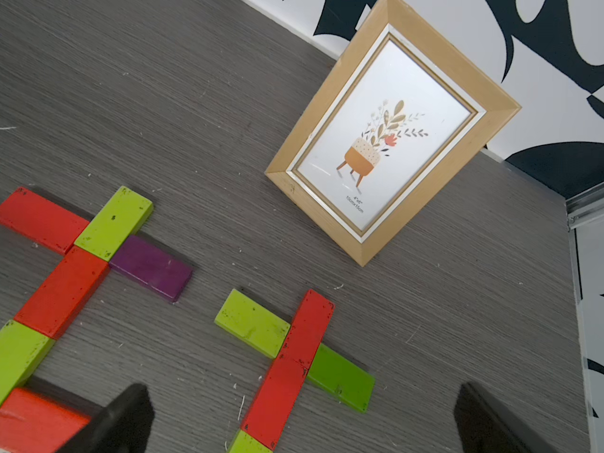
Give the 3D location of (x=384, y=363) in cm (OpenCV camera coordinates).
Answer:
(8.0, 12.4, 31.0)

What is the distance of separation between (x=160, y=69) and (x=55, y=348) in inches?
11.38

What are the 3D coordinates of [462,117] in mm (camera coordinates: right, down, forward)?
(136, -86, 261)

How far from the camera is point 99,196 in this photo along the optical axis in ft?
0.961

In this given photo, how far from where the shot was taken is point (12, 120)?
300mm

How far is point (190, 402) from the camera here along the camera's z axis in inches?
9.87

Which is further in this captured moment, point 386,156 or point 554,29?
point 554,29

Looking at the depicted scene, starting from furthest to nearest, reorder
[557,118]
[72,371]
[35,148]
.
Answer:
[557,118] > [35,148] > [72,371]

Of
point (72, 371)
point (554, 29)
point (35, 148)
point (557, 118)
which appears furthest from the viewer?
point (557, 118)

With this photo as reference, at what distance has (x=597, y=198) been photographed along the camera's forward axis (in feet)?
1.605

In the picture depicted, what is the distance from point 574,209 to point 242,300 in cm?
56.0

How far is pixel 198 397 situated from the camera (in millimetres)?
254

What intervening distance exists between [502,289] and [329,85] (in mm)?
319

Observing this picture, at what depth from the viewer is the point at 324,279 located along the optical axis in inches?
12.78

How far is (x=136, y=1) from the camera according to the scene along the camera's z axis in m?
0.406

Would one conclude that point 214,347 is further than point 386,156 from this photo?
No

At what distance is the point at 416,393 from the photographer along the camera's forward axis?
1.012 feet

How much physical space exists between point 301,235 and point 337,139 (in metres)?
0.100

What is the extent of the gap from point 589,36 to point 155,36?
531mm

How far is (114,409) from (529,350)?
437 millimetres

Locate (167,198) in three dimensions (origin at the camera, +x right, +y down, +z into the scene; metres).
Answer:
(-0.130, -0.026, 0.310)

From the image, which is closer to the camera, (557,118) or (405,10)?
(405,10)

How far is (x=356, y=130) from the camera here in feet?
0.978
